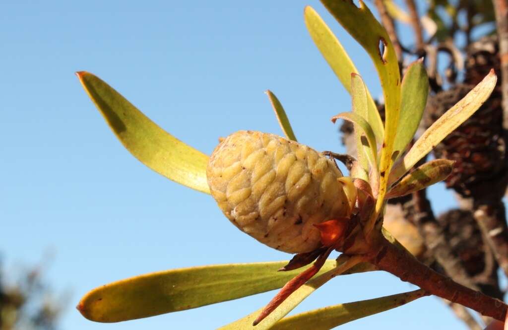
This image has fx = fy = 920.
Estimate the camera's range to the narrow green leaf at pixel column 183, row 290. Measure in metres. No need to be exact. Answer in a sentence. Looking through the camera, the narrow green leaf at pixel column 183, row 290 is about 0.20 metres away.
